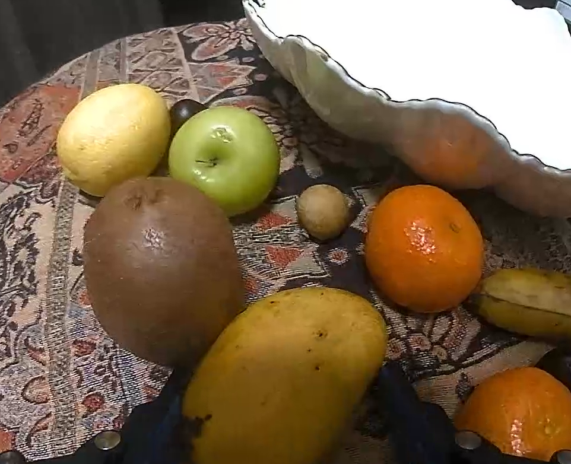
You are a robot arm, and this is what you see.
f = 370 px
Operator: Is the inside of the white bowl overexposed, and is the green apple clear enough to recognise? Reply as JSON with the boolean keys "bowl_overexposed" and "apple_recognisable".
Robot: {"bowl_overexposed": true, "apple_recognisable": true}
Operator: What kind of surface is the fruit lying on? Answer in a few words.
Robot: A patterned woven cloth
Operator: what's the real distance the point at column 212, row 261 to the point at column 570, row 218
Robot: around 19.4 centimetres
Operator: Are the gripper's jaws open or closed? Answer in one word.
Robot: Open
Operator: Looking at this photo, what's the depth of the lemon at pixel column 113, row 138?
Robot: around 14.6 centimetres
Operator: If you measured straight from the point at column 282, row 19 to the white scalloped bowl at pixel column 412, row 134 with a ruler, what would you get?
Robot: around 13.1 centimetres
